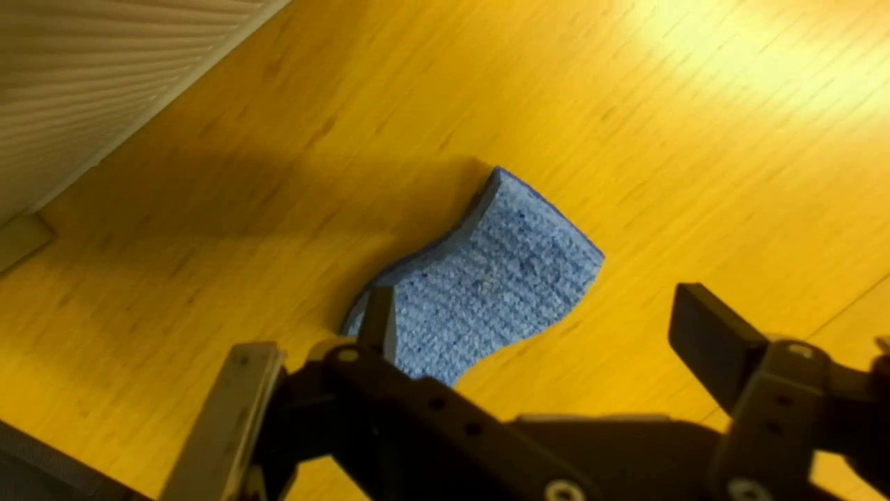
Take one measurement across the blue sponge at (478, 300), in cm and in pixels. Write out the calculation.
Real span ≈ 6.2 cm
Opposite edges: (429, 245), (516, 342)
Span in pixels = √((516 − 429)² + (342 − 245)²) = 130 px
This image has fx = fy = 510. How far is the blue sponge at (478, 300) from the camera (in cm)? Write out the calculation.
Distance = focal length × real span / span in pixels = 510 × 6.2 / 130 = 24.3 cm
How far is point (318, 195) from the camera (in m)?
0.232
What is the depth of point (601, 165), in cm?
22.7
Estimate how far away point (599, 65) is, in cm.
21.3
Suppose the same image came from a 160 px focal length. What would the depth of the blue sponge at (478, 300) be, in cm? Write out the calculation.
Distance = focal length × real span / span in pixels = 160 × 6.2 / 130 = 7.6 cm
